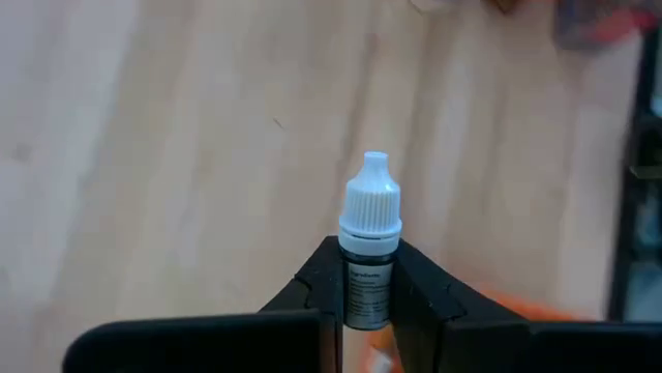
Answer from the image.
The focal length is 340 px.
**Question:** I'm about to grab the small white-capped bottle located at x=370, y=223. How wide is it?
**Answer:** Around 0.016 metres across.

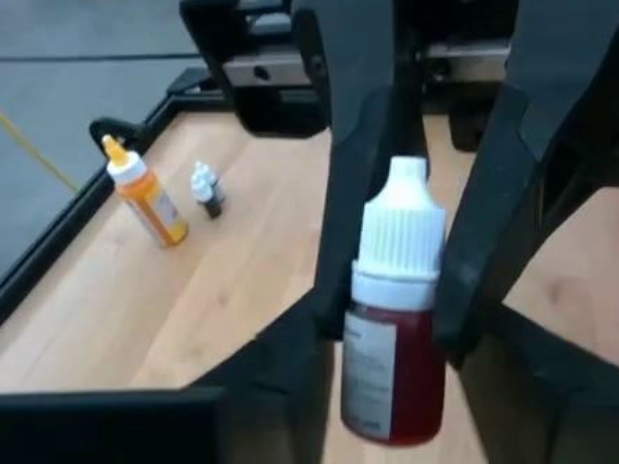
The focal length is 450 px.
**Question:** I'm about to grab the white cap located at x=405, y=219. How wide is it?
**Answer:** Around 0.013 metres across.

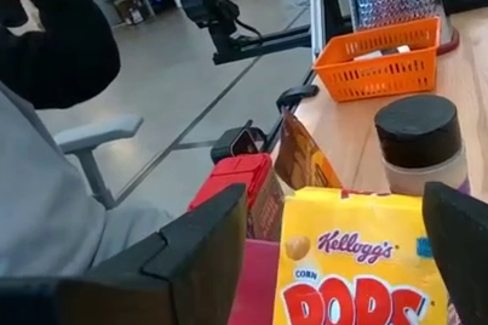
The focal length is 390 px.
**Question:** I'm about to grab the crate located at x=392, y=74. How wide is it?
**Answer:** Around 0.144 metres across.

